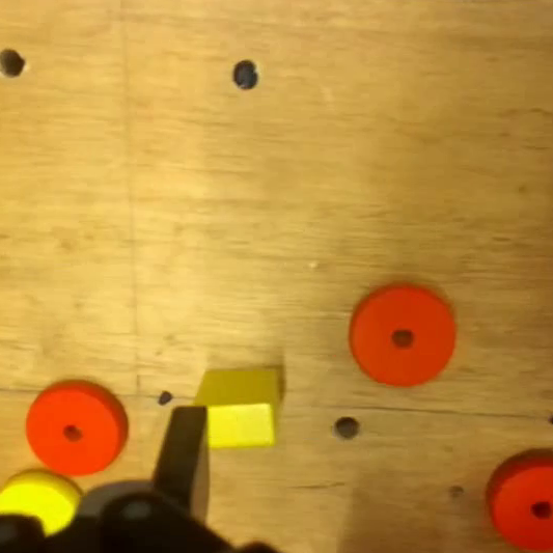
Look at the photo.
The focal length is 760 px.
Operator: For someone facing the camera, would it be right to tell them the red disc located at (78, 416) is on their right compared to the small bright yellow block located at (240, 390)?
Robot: yes
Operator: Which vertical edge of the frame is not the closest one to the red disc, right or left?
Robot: right
